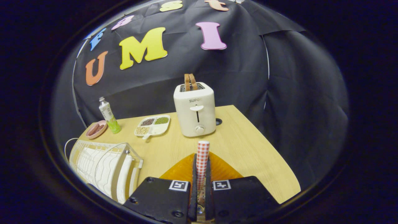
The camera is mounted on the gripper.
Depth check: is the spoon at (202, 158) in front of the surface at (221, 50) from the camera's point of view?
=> Yes.
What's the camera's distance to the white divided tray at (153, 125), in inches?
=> Maybe 16.1 inches.
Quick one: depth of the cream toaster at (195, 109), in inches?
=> That's 10.9 inches.
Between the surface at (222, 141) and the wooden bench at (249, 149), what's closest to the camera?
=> The closer one is the wooden bench at (249, 149).
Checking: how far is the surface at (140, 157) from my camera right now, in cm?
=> About 22.9 centimeters from the camera.
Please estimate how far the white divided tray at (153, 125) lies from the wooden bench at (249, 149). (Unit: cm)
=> The distance is about 39.4 centimeters.
